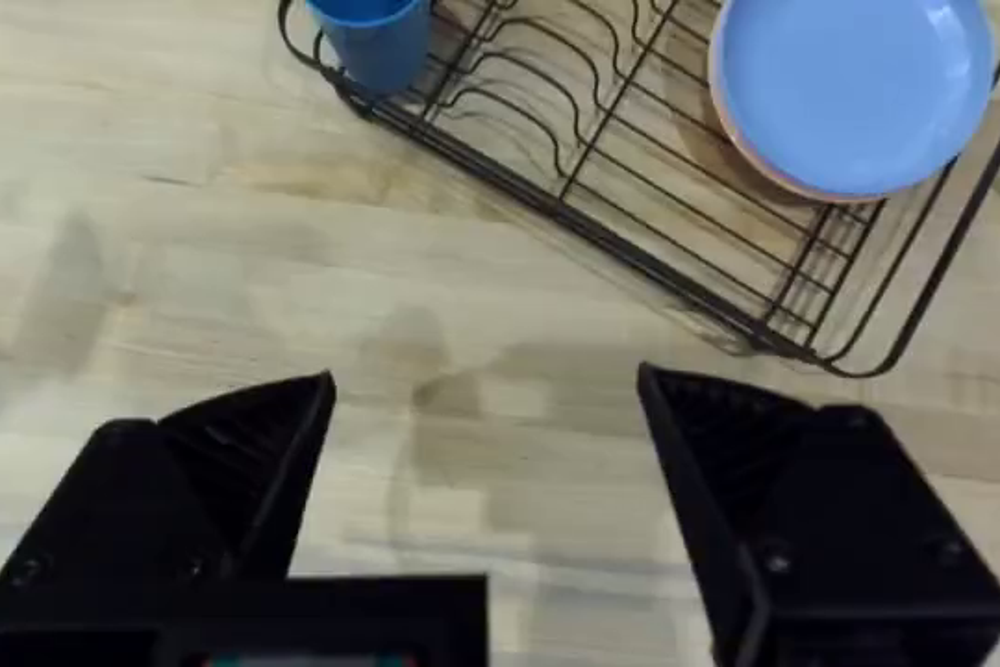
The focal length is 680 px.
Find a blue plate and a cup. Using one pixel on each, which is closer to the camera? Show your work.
Blue plate: pixel (852, 76), depth ~ 45.4 cm
Cup: pixel (376, 28), depth ~ 36.0 cm
Depths: 36.0 < 45.4
Closer to the camera: cup
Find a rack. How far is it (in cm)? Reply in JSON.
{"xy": [556, 100], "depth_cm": 48.3}
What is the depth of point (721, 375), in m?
0.468
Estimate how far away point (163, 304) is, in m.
0.461
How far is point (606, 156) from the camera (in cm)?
47.6
